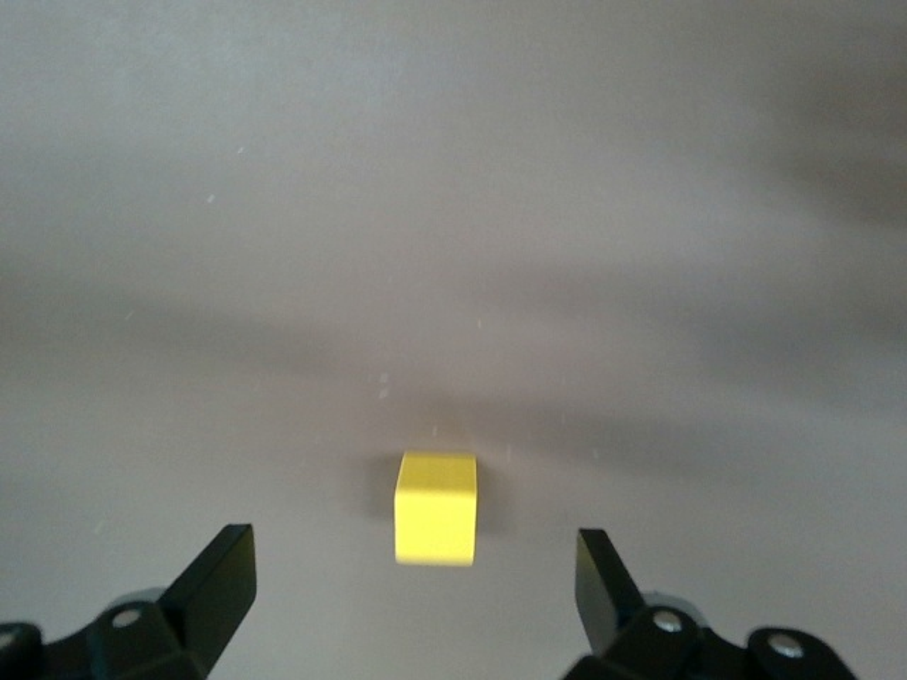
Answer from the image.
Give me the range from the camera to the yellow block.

I'd say 33.3 cm.

